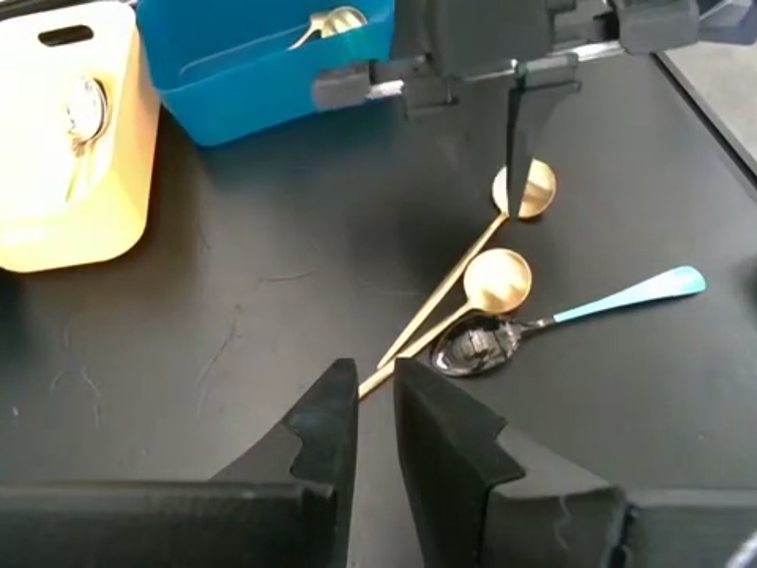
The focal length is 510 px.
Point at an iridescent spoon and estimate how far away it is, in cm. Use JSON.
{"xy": [480, 344], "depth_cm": 30.4}
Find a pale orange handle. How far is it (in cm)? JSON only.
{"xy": [454, 275], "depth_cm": 32.8}
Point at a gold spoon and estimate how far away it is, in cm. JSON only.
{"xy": [497, 276], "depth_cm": 30.7}
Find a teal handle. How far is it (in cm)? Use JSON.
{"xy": [678, 283], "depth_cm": 30.1}
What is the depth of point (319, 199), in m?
0.374
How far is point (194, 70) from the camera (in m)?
0.462
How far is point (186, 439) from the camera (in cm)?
30.6
